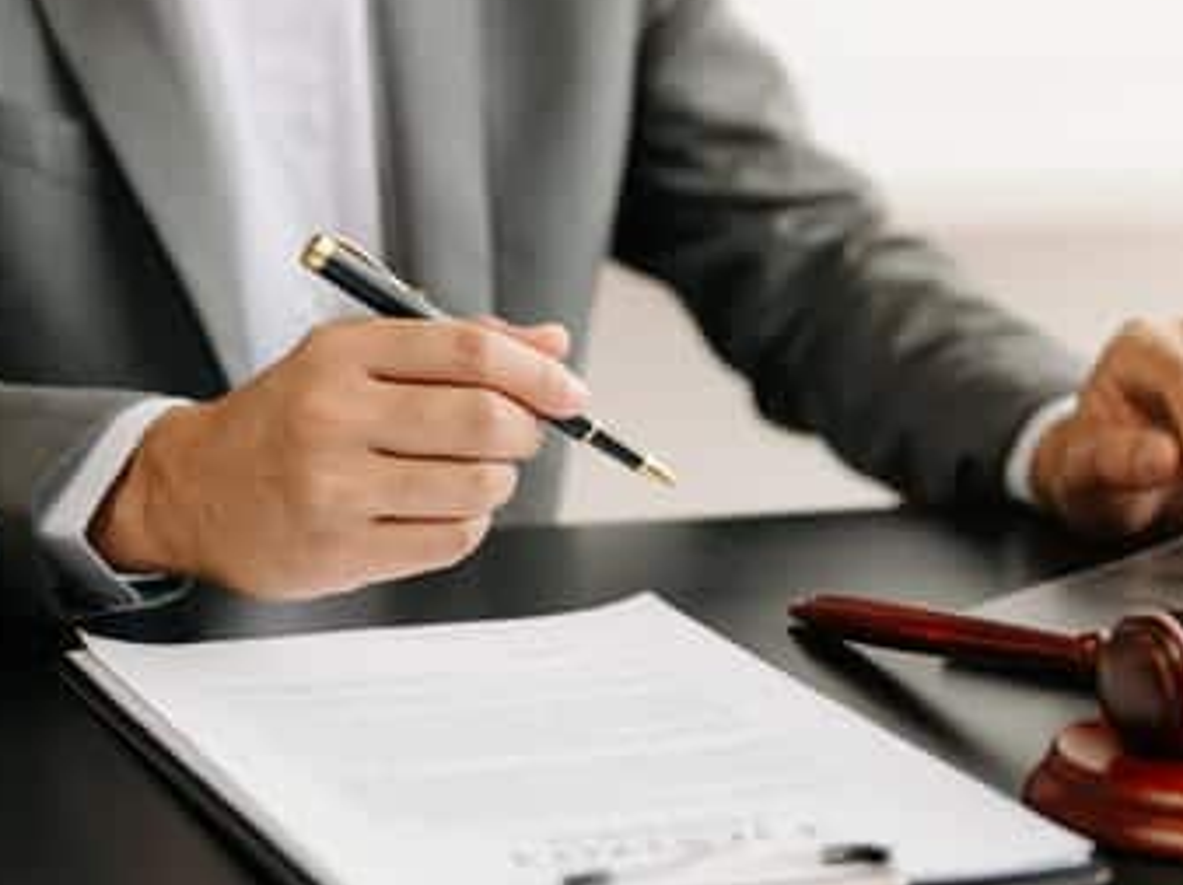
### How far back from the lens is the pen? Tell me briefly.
Close to 5.3 ft.

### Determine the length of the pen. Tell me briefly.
Maybe 0.5 ft.

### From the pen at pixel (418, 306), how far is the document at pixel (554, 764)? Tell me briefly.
Just about 0.8 ft.

